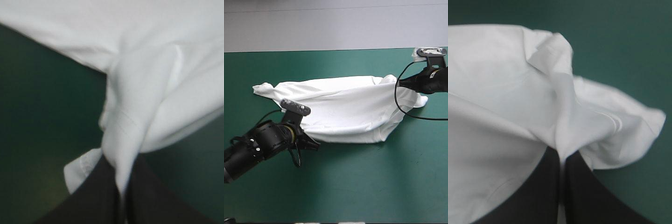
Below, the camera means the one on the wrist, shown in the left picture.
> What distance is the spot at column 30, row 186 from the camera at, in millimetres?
Estimated at 277mm.
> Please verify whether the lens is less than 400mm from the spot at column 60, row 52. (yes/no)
Yes
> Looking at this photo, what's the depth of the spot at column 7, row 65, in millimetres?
297mm, roughly.
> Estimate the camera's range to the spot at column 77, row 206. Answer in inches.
Approximately 3in.
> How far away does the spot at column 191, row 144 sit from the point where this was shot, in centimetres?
About 25cm from the camera.
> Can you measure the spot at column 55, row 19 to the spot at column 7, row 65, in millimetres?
About 84mm.
